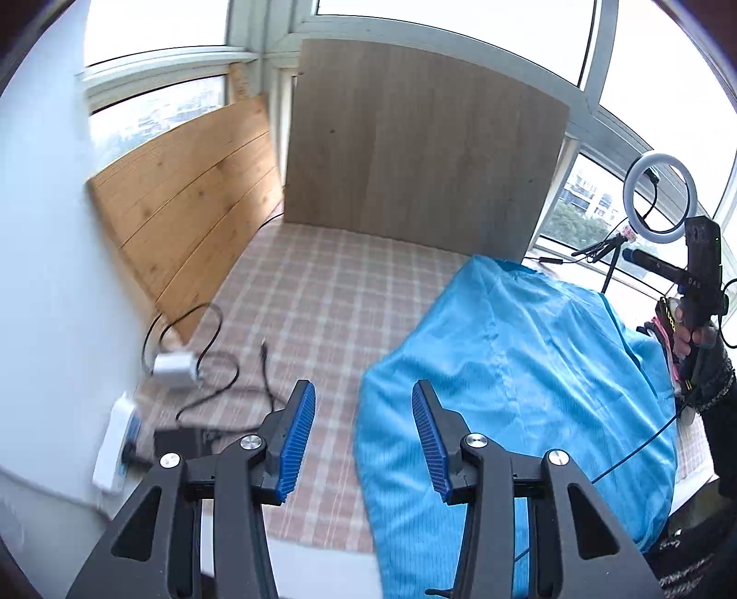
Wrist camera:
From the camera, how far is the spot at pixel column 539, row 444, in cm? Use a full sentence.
From the viewpoint of this photo, the spot at pixel column 539, row 444 is 30.9 centimetres away.
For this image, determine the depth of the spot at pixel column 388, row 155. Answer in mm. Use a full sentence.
The estimated depth of the spot at pixel column 388, row 155 from the camera is 483 millimetres.
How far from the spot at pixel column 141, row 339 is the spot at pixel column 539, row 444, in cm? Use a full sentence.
The distance from the spot at pixel column 539, row 444 to the spot at pixel column 141, row 339 is 57.8 centimetres.
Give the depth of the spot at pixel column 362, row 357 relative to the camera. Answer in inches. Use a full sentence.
From the lens, the spot at pixel column 362, row 357 is about 14.9 inches away.
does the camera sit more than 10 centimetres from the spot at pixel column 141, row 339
Yes
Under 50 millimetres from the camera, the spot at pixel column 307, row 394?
No
